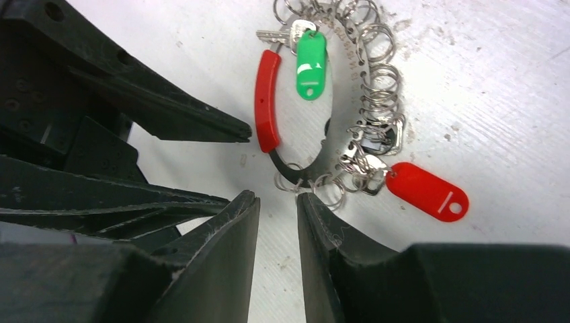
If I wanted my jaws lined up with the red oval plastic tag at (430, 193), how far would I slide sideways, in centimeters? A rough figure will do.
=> right: 9
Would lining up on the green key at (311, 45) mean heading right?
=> Yes
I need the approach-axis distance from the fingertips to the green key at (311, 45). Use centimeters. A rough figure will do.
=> 12
